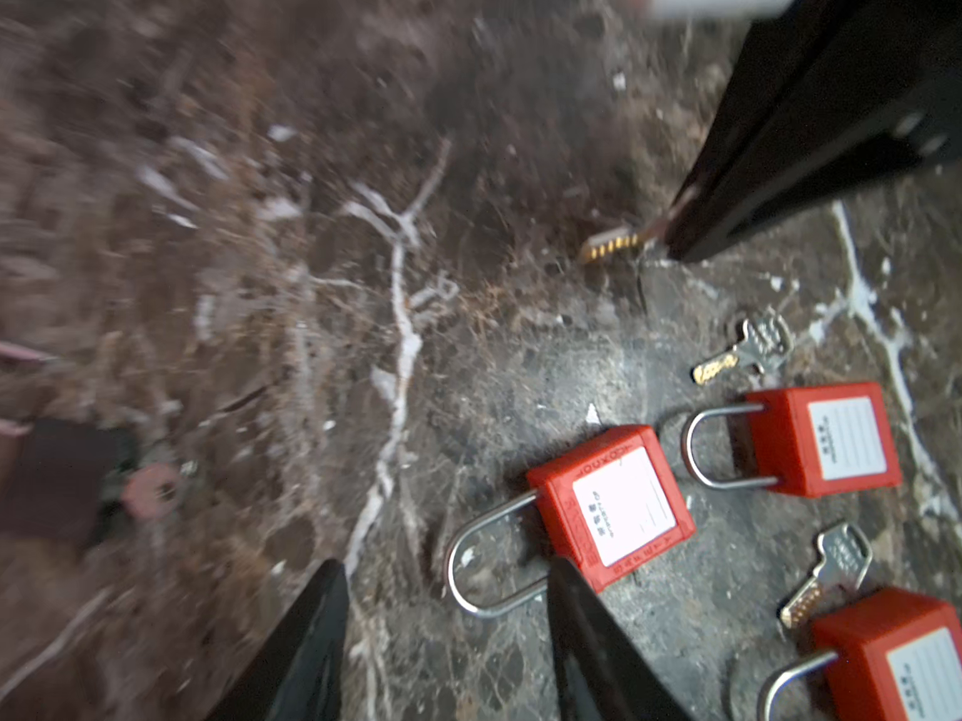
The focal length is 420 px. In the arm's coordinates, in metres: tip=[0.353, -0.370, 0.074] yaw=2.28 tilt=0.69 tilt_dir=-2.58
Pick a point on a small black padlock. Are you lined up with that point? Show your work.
Small black padlock: at (65, 479)
Where the gripper would land if it went straight down: (419, 528)
Error right in the image ~ -0.109 m
Error up in the image ~ 0.019 m
Image right, in the arm's axes = (cos(yaw), sin(yaw)) = (cos(2.28), sin(2.28)) = (-0.651, 0.759)
Image up, in the arm's axes = (-sin(yaw), cos(yaw)) = (-0.759, -0.651)
Move = error right * image right + error up * image up = -0.109 * (-0.651, 0.759) + 0.019 * (-0.759, -0.651) = (0.057, -0.095) m
Target = tip + move = (0.353, -0.370) + (0.057, -0.095) = (0.410, -0.465) m
Distance to move = sqrt(0.057**2 + (-0.095)**2) = 0.111 m
Lined up (within 0.02 m)? 0.111 >= 0.02, so no
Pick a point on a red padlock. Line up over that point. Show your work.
Red padlock: at (896, 656)
Where the gripper would land if it went straight down: (419, 528)
Error right in the image ~ 0.171 m
Error up in the image ~ -0.044 m
Image right, in the arm's axes = (cos(yaw), sin(yaw)) = (cos(2.28), sin(2.28)) = (-0.651, 0.759)
Image up, in the arm's axes = (-sin(yaw), cos(yaw)) = (-0.759, -0.651)
Move = error right * image right + error up * image up = 0.171 * (-0.651, 0.759) + (-0.044) * (-0.759, -0.651) = (-0.078, 0.158) m
Target = tip + move = (0.353, -0.370) + (-0.078, 0.158) = (0.275, -0.212) m
Distance to move = sqrt((-0.078)**2 + 0.158**2) = 0.176 m
Lined up before the move (within 0.02 m)? 0.176 >= 0.02, so no
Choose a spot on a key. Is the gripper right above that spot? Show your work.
Key: at (766, 339)
Where the gripper would land if it went straight down: (419, 528)
Error right in the image ~ 0.155 m
Error up in the image ~ 0.069 m
Image right, in the arm's axes = (cos(yaw), sin(yaw)) = (cos(2.28), sin(2.28)) = (-0.651, 0.759)
Image up, in the arm's axes = (-sin(yaw), cos(yaw)) = (-0.759, -0.651)
Move = error right * image right + error up * image up = 0.155 * (-0.651, 0.759) + 0.069 * (-0.759, -0.651) = (-0.153, 0.073) m
Target = tip + move = (0.353, -0.370) + (-0.153, 0.073) = (0.200, -0.297) m
Distance to move = sqrt((-0.153)**2 + 0.073**2) = 0.170 m
Lined up (within 0.02 m)? 0.170 >= 0.02, so no
